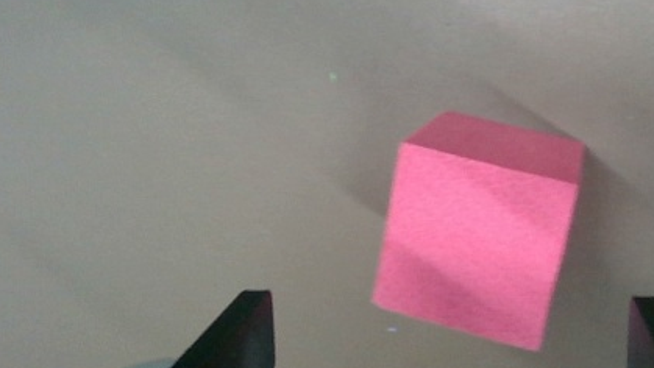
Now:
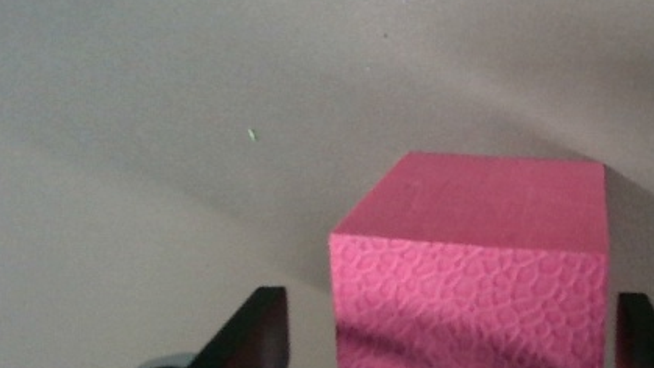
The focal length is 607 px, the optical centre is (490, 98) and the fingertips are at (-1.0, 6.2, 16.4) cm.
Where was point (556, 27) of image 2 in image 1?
[568, 41]
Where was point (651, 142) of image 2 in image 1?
[619, 135]
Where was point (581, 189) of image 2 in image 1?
[566, 153]
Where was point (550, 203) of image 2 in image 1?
[545, 156]
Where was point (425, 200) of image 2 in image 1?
[461, 137]
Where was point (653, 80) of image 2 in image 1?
[628, 91]
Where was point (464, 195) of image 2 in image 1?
[487, 140]
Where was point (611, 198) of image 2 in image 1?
[584, 169]
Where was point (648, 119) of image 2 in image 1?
[620, 118]
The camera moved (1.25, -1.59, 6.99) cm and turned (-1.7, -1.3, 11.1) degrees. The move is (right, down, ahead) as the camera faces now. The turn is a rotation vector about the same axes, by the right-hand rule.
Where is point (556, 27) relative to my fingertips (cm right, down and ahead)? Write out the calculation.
Match in image 1: (568, 41)
Lens distortion: small
Without the rotation = (568, 41) rotated by (1.7, 1.3, -11.1) degrees = (568, 7)
Parallax in y = 7 - 27 = -20 px
Pixels from centre = 7 - 98 = -91 px
Depth = (focal length * move down - pixels from centre * move ahead) / parallax = (607 * (-1.59) - (-91) * 6.99) / (-20) = (-965.13 - (-636.09)) / (-20) = -329.04 / (-20) = 16.5 cm
Right of the camera = (x - centre x) * depth / focal length = (556 - 490) * 16.5 / 607 = 1.8 cm
Down from the camera = (y - centre y) * depth / focal length = (27 - 98) * 16.5 / 607 = -1.9 cm
From the fingertips = (right, down, depth) - fingertips = (1.8, -1.9, 16.5) - (-1.0, 6.2, 16.4) = (2.8, -8.1, 0.1) cm
If I closed now, would that point be between the fingertips? no
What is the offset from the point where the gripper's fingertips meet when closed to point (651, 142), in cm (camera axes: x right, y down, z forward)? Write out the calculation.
Match in image 1: (619, 135)
Lens distortion: small
Without the rotation = (619, 135) rotated by (1.7, 1.3, -11.1) degrees = (636, 90)
Parallax in y = 90 - 142 = -52 px
Pixels from centre = 90 - 98 = -8 px
Depth = (focal length * move down - pixels from centre * move ahead) / parallax = (607 * (-1.59) - (-8) * 6.99) / (-52) = (-965.13 - (-55.92)) / (-52) = -909.21 / (-52) = 17.5 cm
Right of the camera = (x - centre x) * depth / focal length = (651 - 490) * 17.5 / 607 = 4.6 cm
Down from the camera = (y - centre y) * depth / focal length = (142 - 98) * 17.5 / 607 = 1.3 cm
From the fingertips = (right, down, depth) - fingertips = (4.6, 1.3, 17.5) - (-1.0, 6.2, 16.4) = (5.6, -4.9, 1.1) cm
If I closed now, would that point be between the fingertips? no
